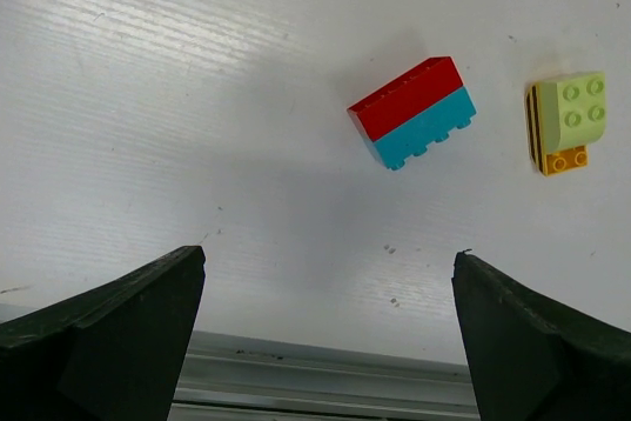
**which way from the green brick located at 572,99 is the gripper in the image, left or right?**
Left

**Is the glossy red brick located at 431,80 to the left or right of the gripper in the image?**
Right

**Moving 10 centimeters along the pointing direction, do the gripper's fingertips undershoot the green brick located at 572,99?**
Yes

**Would a 20 centimeters advance of the gripper leave its fingertips short of the spot where they're even with the glossy red brick located at 431,80?**
No

